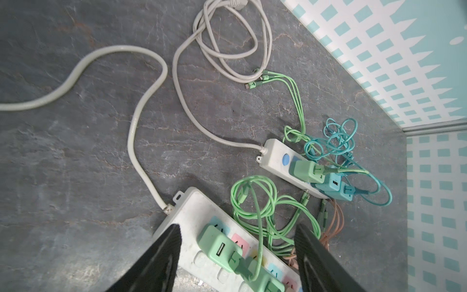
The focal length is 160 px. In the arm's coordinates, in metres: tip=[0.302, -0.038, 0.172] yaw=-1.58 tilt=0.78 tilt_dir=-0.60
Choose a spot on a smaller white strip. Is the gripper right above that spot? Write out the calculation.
Smaller white strip: at (276, 156)
Going straight down, the gripper lands at: (183, 199)
Offset right in the picture ≈ 0.157 m
Offset up in the picture ≈ 0.055 m
Picture right, in the arm's axes = (cos(yaw), sin(yaw)) = (cos(-1.58), sin(-1.58)) = (-0.009, -1.000)
Picture up, in the arm's axes = (-sin(yaw), cos(yaw)) = (1.000, -0.009)
Move = offset right * picture right + offset up * picture up = 0.157 * (-0.009, -1.000) + 0.055 * (1.000, -0.009) = (0.054, -0.157) m
Goal = tip + move = (0.302, -0.038) + (0.054, -0.157) = (0.356, -0.195) m
Distance to move = sqrt(0.054^2 + (-0.157)^2) = 0.166 m
Lined up (within 0.02 m)? 0.166 >= 0.02, so no
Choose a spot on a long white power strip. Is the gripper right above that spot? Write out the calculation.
Long white power strip: at (188, 217)
Going straight down, the gripper lands at: (183, 199)
Offset right in the picture ≈ 0.006 m
Offset up in the picture ≈ -0.021 m
Picture right, in the arm's axes = (cos(yaw), sin(yaw)) = (cos(-1.58), sin(-1.58)) = (-0.009, -1.000)
Picture up, in the arm's axes = (-sin(yaw), cos(yaw)) = (1.000, -0.009)
Move = offset right * picture right + offset up * picture up = 0.006 * (-0.009, -1.000) + (-0.021) * (1.000, -0.009) = (-0.021, -0.006) m
Goal = tip + move = (0.302, -0.038) + (-0.021, -0.006) = (0.281, -0.044) m
Distance to move = sqrt((-0.021)^2 + (-0.006)^2) = 0.022 m
Lined up (within 0.02 m)? 0.022 >= 0.02, so no
